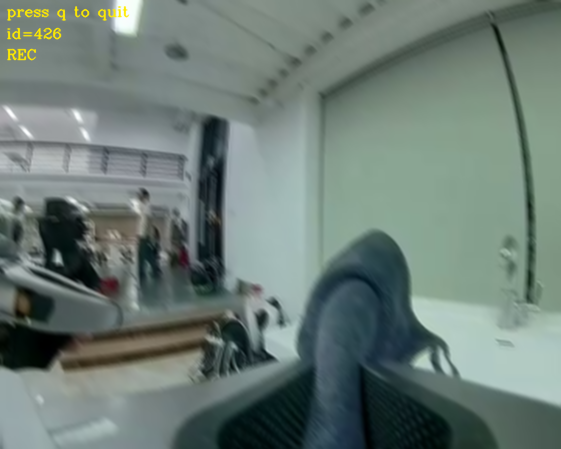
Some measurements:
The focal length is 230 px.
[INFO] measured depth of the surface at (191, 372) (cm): 155
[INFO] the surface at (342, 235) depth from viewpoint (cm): 193
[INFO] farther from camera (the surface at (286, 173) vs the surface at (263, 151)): surface at (263, 151)
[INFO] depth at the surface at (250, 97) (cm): 281
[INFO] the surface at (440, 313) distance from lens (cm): 60
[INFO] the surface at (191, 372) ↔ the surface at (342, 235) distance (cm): 160
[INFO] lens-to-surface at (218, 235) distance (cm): 443
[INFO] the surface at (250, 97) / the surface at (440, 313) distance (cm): 302
